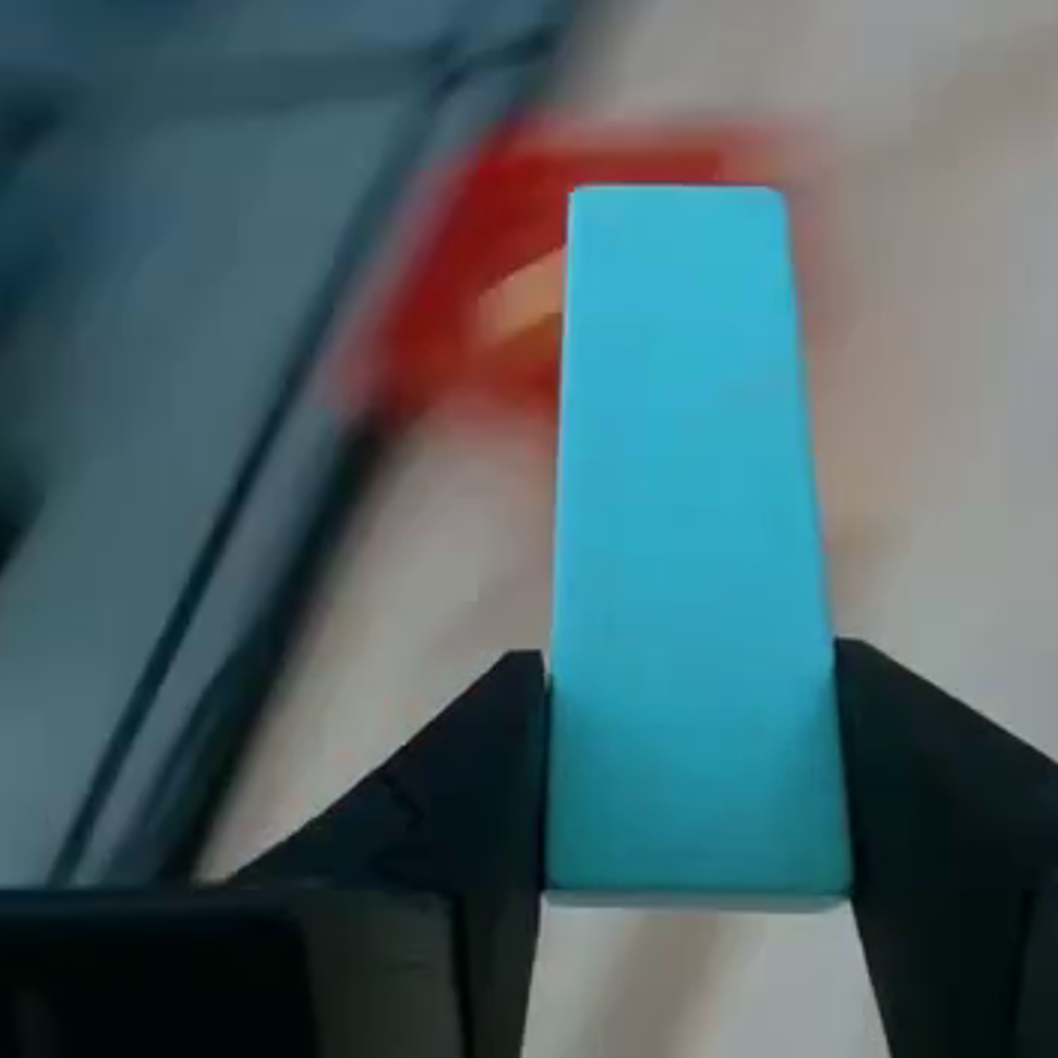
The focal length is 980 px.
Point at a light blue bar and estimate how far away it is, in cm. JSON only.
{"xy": [698, 807], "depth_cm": 9.1}
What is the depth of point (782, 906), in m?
0.09
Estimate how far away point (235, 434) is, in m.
1.96
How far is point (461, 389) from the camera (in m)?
0.36
